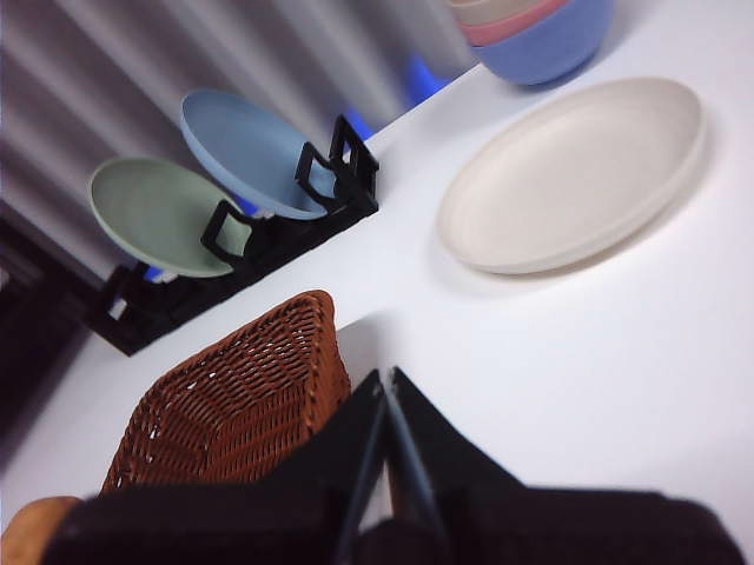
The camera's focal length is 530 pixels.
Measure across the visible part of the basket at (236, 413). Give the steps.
Actual size ≈ 19.9 cm
Edges: (103, 490), (338, 350)
Size in pixels = √((338 − 103)² + (490 − 350)²) = 274 px
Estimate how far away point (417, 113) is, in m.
0.719
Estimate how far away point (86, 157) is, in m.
0.752
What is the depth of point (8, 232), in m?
0.811
